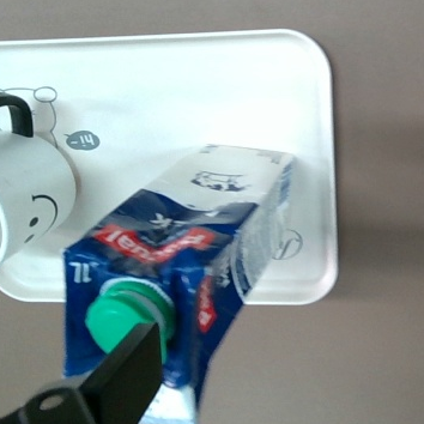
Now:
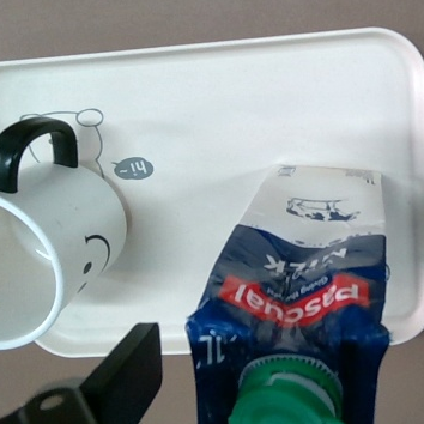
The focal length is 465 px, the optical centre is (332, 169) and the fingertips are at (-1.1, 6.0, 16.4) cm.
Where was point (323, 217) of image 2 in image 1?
[221, 188]
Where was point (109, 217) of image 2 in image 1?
[57, 180]
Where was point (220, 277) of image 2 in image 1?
[103, 224]
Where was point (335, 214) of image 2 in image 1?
[232, 186]
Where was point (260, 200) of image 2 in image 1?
[171, 171]
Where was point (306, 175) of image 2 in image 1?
[223, 153]
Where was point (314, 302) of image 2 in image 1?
[171, 246]
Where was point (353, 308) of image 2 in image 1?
[189, 249]
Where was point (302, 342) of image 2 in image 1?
[149, 272]
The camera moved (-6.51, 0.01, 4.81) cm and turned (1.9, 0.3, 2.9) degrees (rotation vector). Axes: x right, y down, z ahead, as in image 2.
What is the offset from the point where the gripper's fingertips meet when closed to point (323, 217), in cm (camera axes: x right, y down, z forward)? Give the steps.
Match in image 1: (221, 188)
Lens distortion: small
Corrected for the turn = (221, 188) rotated by (-1.9, -0.3, -2.9) degrees = (220, 209)
Parallax in x = 220 − 323 = -103 px
Pixels from centre = 220 − 332 = -112 px
Depth = (focal length × move right − pixels from centre × move ahead) ÷ parallax = (465 × (-6.51) − (-112) × 4.81) ÷ (-103) = (-3027.15 − (-538.72)) ÷ (-103) = -2488.43 ÷ (-103) = 24.2 cm
Right of the camera = (x − centre x) × depth ÷ focal length = (323 − 332) × 24.2 ÷ 465 = -0.5 cm
Down from the camera = (y − centre y) × depth ÷ focal length = (217 − 169) × 24.2 ÷ 465 = 2.5 cm
From the fingertips = (right, down, depth) − fingertips = (-0.5, 2.5, 24.2) − (-1.1, 6.0, 16.4) = (0.6, -3.5, 7.8) cm
Between the fingers? no
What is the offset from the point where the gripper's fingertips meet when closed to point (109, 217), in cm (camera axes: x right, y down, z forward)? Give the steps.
Match in image 1: (57, 180)
Lens distortion: small
Corrected for the turn = (57, 180) rotated by (-1.9, -0.3, -2.9) degrees = (55, 210)
Parallax in x = 55 − 109 = -54 px
Pixels from centre = 55 − 332 = -277 px
Depth = (focal length × move right − pixels from centre × move ahead) ÷ parallax = (465 × (-6.51) − (-277) × 4.81) ÷ (-54) = (-3027.15 − (-1332.37)) ÷ (-54) = -1694.78 ÷ (-54) = 31.4 cm
Right of the camera = (x − centre x) × depth ÷ focal length = (109 − 332) × 31.4 ÷ 465 = -15.1 cm
Down from the camera = (y − centre y) × depth ÷ focal length = (217 − 169) × 31.4 ÷ 465 = 3.2 cm
From the fingertips = (right, down, depth) − fingertips = (-15.1, 3.2, 31.4) − (-1.1, 6.0, 16.4) = (-14.0, -2.8, 15.0) cm
Between the fingers? no
